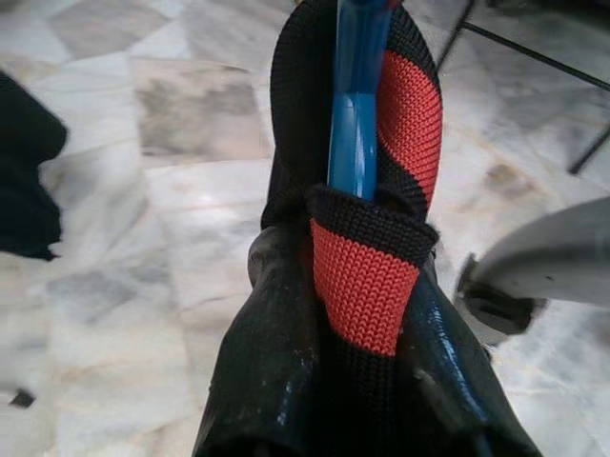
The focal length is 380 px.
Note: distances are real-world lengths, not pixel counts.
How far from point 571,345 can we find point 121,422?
0.916 metres

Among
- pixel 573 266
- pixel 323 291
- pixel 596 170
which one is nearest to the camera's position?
pixel 323 291

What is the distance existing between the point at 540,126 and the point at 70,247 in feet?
3.790

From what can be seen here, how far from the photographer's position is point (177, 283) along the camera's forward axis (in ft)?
2.645

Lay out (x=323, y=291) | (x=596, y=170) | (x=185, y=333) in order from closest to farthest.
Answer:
(x=323, y=291) → (x=185, y=333) → (x=596, y=170)

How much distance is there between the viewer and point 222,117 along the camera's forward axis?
37.50 inches

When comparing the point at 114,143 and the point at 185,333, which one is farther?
the point at 114,143

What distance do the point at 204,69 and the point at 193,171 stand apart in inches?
12.19

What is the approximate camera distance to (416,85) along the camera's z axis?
66 millimetres

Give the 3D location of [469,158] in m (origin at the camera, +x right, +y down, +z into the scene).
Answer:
(0.398, -0.178, 0.923)

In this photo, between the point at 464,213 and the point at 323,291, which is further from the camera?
the point at 464,213

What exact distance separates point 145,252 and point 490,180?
80.4 centimetres

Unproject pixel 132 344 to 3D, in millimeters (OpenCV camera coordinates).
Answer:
(-342, 222, 760)

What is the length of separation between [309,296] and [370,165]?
0.079ft

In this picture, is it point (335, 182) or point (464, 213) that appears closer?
point (335, 182)

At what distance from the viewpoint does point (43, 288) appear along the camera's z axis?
80.5 centimetres

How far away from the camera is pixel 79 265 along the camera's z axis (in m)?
0.821

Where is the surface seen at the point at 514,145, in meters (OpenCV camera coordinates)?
(0.517, -0.215, 0.941)

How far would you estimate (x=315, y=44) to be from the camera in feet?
0.245

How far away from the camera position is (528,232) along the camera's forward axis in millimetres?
362

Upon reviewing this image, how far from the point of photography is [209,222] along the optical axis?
85.4cm

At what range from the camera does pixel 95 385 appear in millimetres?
729

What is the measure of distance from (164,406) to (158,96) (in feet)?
2.386
